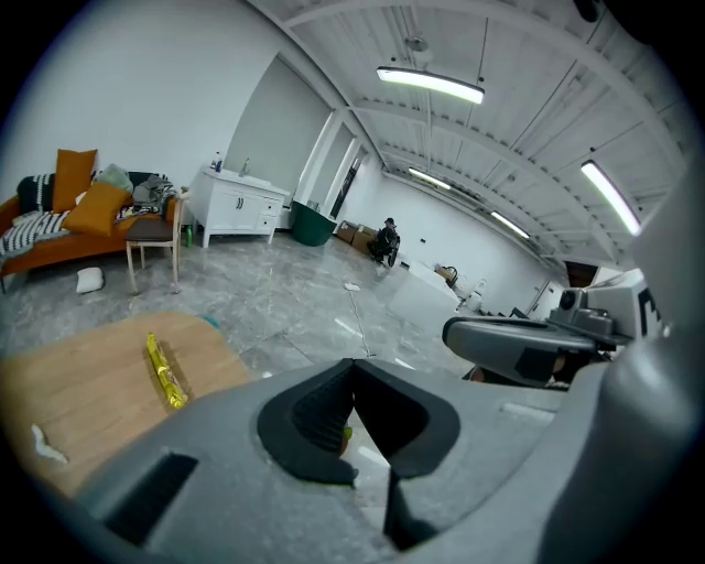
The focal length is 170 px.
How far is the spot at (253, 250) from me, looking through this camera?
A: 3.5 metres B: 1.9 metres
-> B
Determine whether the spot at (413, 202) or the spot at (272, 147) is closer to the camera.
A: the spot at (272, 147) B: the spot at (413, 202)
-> A
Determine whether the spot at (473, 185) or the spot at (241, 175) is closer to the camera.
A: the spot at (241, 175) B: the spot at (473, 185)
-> A
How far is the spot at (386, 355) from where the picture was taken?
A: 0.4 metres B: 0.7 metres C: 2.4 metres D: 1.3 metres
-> D
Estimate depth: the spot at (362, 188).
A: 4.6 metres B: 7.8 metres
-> A
